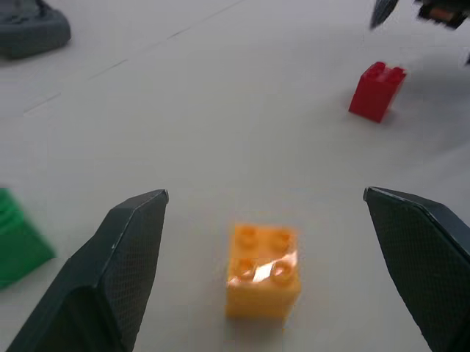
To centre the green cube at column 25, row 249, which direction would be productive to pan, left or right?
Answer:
Left.
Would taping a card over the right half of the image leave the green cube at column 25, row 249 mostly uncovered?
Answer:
Yes.
